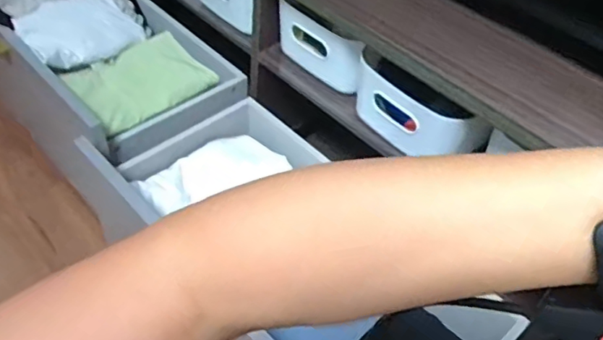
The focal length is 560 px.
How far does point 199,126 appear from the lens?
1.005m

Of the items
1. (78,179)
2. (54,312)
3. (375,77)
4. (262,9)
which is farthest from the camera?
(78,179)

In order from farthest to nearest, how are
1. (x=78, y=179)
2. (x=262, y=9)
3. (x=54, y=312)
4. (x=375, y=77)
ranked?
(x=78, y=179), (x=262, y=9), (x=375, y=77), (x=54, y=312)

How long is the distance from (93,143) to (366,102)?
42.8cm

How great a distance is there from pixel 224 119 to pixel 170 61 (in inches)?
5.80

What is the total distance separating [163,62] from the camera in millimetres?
1038

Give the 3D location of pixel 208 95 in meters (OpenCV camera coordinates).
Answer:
(-0.176, -0.141, 1.064)

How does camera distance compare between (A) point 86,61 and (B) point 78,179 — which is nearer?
(A) point 86,61

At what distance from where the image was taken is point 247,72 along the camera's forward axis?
1.084 meters

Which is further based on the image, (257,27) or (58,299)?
(257,27)

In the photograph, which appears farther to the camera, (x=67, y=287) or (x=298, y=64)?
(x=298, y=64)

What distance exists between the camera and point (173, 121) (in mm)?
1021

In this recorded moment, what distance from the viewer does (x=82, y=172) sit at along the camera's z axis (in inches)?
49.28

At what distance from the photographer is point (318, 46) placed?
0.947 metres

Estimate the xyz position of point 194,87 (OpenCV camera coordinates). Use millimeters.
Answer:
(-202, -156, 1054)

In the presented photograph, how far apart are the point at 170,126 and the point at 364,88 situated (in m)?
0.378

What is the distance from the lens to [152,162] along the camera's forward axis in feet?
3.111

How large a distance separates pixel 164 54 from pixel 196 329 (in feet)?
2.930

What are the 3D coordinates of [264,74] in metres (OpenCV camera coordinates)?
(-0.072, -0.184, 1.087)

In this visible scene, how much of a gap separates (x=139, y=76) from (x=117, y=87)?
44mm

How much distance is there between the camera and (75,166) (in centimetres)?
124.2

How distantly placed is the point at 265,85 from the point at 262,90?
0.012m

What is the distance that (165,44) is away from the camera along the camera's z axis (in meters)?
1.076
